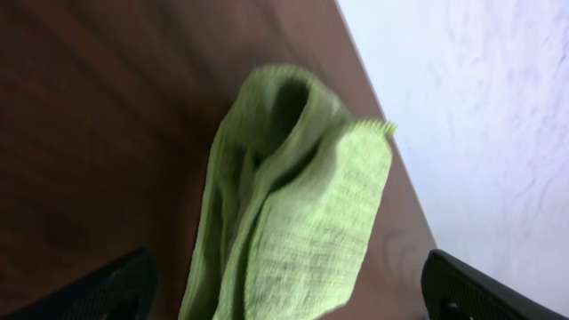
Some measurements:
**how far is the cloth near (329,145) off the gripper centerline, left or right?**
19 millimeters to the right

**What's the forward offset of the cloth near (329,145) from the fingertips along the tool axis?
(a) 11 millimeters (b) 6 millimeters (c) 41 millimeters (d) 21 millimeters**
c

